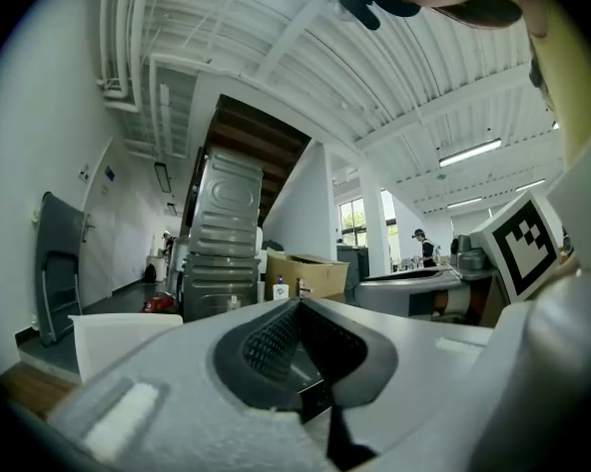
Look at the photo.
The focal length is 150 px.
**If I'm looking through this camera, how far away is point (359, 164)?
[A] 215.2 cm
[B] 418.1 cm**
[A] 215.2 cm

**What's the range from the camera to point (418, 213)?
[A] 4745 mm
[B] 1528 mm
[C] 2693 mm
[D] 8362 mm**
[A] 4745 mm

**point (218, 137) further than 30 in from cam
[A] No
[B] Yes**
[B] Yes

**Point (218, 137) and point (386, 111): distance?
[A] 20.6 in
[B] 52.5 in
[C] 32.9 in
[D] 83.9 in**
[D] 83.9 in

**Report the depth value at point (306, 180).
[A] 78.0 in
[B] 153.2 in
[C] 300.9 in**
[A] 78.0 in

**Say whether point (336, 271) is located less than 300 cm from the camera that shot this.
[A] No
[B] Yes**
[B] Yes

